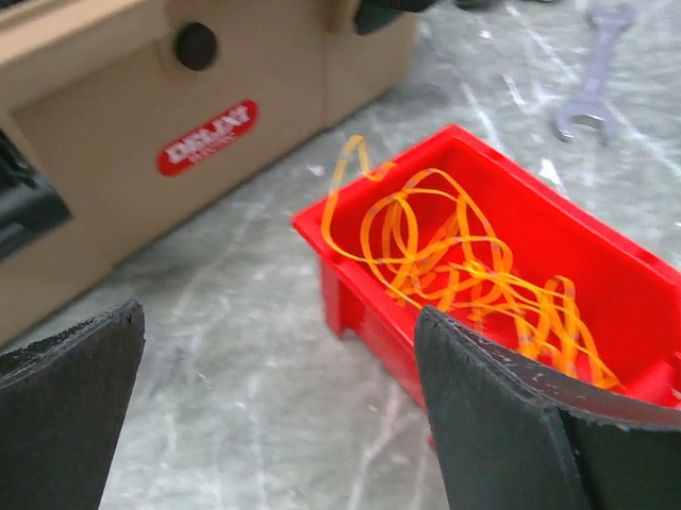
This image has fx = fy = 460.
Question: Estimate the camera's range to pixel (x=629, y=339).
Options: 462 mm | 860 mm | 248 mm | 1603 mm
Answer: 248 mm

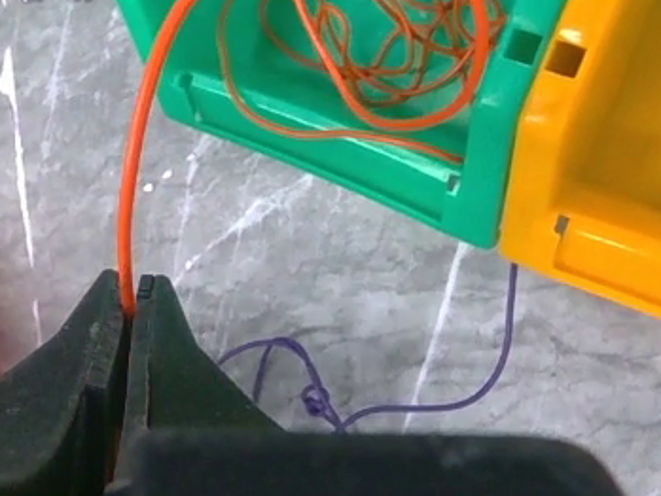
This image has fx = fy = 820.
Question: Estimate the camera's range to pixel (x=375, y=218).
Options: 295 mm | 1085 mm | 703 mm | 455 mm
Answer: 295 mm

